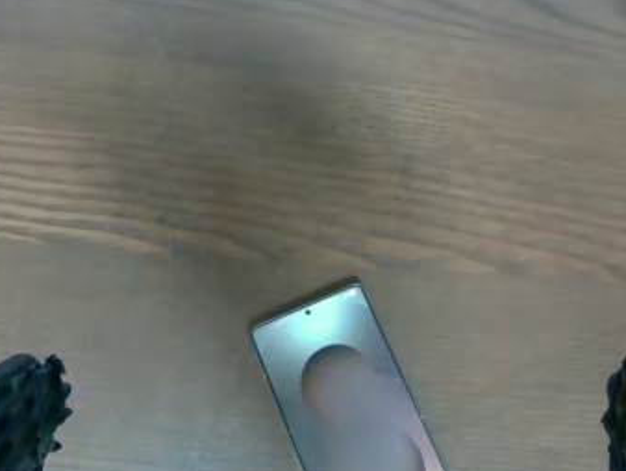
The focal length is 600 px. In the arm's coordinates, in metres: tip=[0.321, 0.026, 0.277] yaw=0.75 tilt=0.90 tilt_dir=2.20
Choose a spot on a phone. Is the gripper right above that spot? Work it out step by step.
Phone: pixel (347, 412)
Going straight down, the gripper lands at: (262, 436)
Gap right in the image ≈ 0.048 m
Gap up in the image ≈ 0.014 m
Image right, in the arm's axes = (cos(yaw), sin(yaw)) = (cos(0.75), sin(0.75)) = (0.732, 0.682)
Image up, in the arm's axes = (-sin(yaw), cos(yaw)) = (-0.682, 0.732)
Move = gap right * image right + gap up * image up = 0.048 * (0.732, 0.682) + 0.014 * (-0.682, 0.732) = (0.026, 0.043) m
New position = tip + move = (0.321, 0.026) + (0.026, 0.043) = (0.347, 0.069) m
Distance to move = sqrt(0.026^2 + 0.043^2) = 0.050 m
Lined up (within 0.02 m)? 0.050 >= 0.02, so no
